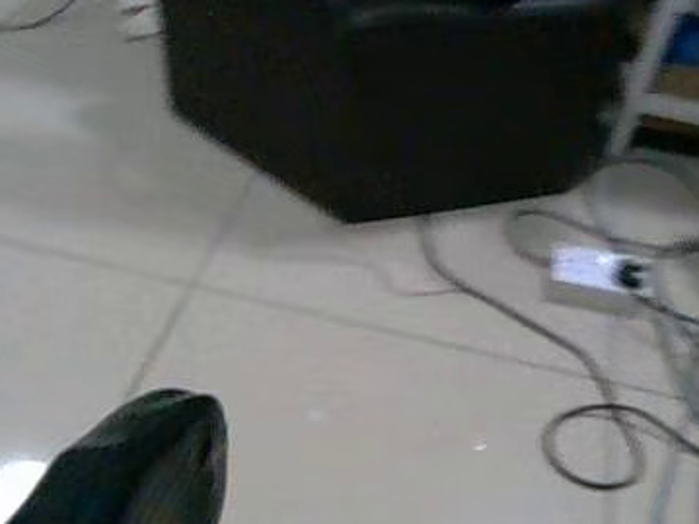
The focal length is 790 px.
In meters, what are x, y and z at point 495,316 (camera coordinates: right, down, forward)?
(0.190, 0.073, 1.017)

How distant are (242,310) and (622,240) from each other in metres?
0.56

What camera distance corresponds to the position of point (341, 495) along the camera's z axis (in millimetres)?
820

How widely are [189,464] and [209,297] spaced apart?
0.94 meters

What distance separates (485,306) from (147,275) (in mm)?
436

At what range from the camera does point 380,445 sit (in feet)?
2.84

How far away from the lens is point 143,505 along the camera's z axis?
75 mm

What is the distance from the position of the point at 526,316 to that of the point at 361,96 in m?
0.35

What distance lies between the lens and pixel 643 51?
115.1cm

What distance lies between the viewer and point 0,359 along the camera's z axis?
3.038 feet

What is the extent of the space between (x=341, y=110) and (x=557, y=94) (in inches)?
12.00

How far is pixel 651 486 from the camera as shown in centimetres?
84.1

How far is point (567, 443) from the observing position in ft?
2.88

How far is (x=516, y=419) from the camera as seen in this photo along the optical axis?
89.9 cm

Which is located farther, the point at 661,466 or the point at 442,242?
the point at 442,242

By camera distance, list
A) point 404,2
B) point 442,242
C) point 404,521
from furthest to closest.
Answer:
1. point 442,242
2. point 404,2
3. point 404,521

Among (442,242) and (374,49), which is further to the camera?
(442,242)

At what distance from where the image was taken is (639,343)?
1.00m

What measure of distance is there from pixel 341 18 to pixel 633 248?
53.6 cm

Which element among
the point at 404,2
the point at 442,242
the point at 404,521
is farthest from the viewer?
the point at 442,242

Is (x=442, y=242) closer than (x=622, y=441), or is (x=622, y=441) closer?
(x=622, y=441)

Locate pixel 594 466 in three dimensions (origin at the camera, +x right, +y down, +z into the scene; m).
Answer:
(0.276, 0.231, 0.858)

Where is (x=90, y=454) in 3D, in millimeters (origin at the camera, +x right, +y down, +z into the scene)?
(-24, 18, 77)
